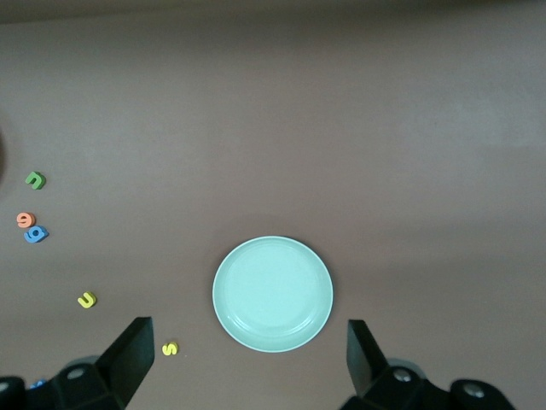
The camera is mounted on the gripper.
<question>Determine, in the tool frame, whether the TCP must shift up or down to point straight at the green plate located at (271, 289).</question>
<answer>Down.</answer>
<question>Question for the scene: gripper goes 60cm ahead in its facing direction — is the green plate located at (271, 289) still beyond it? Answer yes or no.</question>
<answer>No.</answer>
